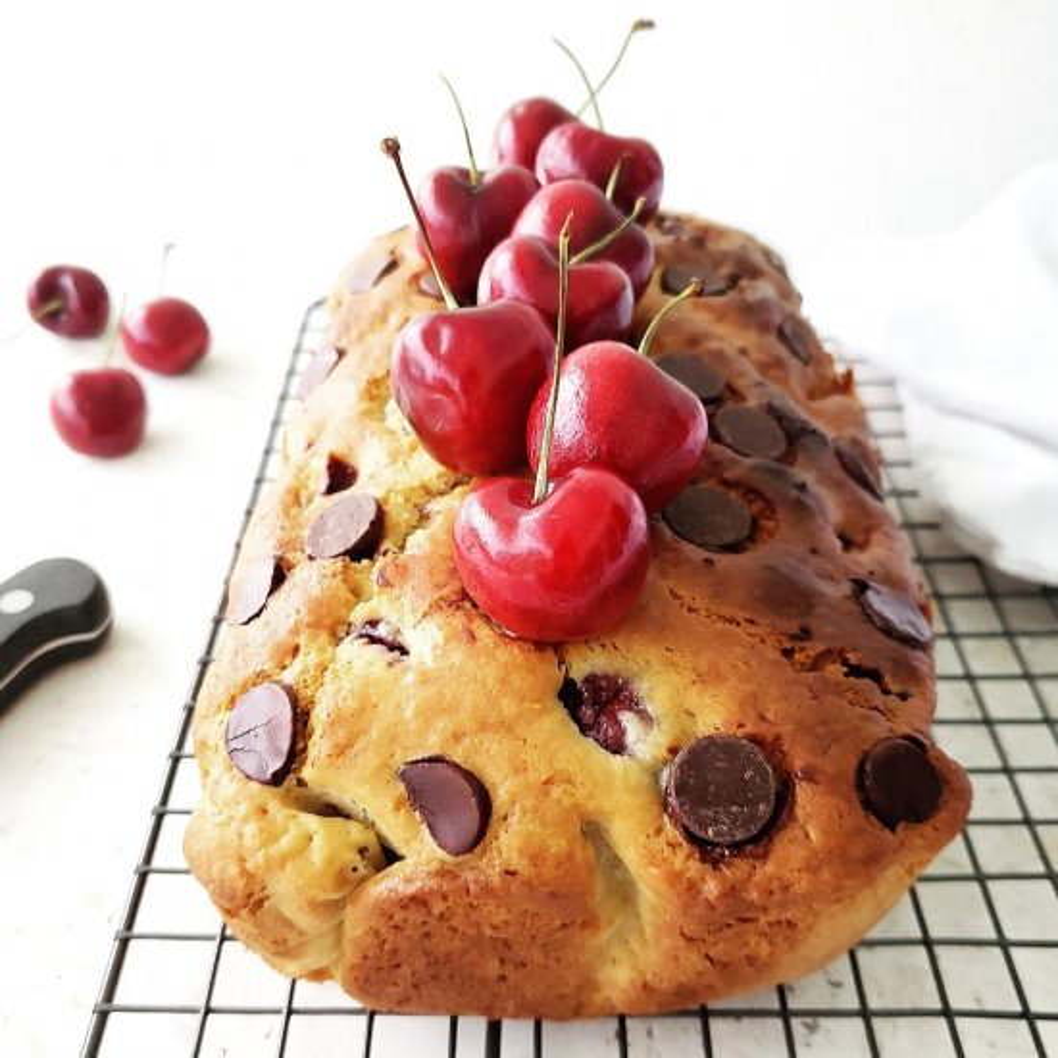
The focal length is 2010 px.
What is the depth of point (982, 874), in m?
0.333
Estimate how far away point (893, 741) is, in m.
0.303
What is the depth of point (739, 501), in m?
0.332
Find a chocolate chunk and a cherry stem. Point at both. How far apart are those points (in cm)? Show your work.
Chocolate chunk: pixel (722, 789), depth ≈ 29.2 cm
Cherry stem: pixel (556, 364), depth ≈ 28.8 cm
Gap across the image ≈ 6.6 cm
Depth gap = 29.2 - 28.8 = 0.4 cm
Distance = √(gap across the image² + depth gap²) = √(6.6² + 0.4²) = 6.6 cm
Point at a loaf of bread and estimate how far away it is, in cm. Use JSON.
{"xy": [578, 747], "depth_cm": 29.8}
